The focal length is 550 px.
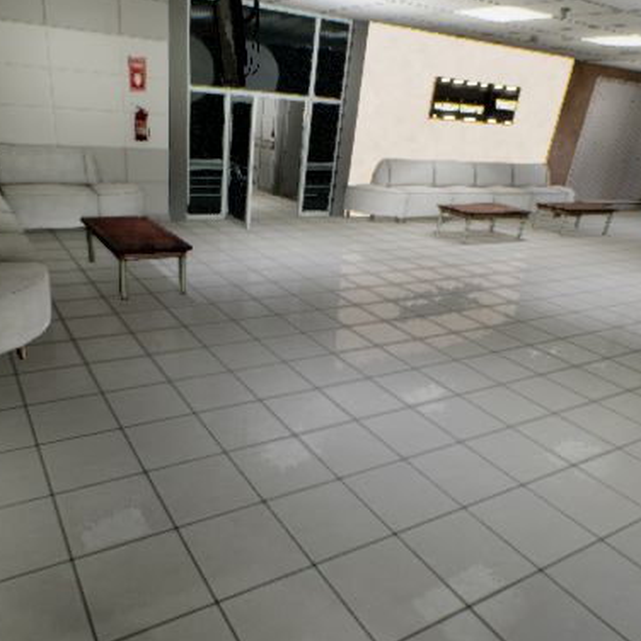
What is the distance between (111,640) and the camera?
6.47 feet

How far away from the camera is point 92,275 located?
6.14 m

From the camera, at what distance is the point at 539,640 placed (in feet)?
7.46

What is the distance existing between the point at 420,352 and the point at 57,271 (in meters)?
4.16

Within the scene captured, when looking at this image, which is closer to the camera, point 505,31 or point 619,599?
point 619,599

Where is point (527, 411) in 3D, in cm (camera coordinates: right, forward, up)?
(155, 423, -71)

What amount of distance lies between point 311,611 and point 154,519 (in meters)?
0.93

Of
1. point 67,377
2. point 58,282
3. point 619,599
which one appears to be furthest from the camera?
point 58,282

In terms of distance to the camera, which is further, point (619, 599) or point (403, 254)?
point (403, 254)

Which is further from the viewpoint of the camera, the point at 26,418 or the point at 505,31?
the point at 505,31

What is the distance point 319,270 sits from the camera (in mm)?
7344

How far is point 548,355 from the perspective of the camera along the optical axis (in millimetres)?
5370

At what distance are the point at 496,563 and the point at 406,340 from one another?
2.85m

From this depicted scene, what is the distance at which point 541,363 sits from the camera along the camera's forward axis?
16.9 ft

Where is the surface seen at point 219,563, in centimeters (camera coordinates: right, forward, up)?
(-48, 241, -114)

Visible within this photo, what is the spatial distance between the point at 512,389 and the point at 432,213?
7.29 m

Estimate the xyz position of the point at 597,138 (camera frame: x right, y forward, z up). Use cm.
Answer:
(675, 1463, 438)

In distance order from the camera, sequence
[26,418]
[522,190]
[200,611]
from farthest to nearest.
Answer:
[522,190], [26,418], [200,611]

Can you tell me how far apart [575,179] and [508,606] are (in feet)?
46.9

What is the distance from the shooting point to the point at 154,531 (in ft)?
8.36

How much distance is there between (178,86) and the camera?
8.64m

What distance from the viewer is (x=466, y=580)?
8.31 feet

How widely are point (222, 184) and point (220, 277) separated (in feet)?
11.7
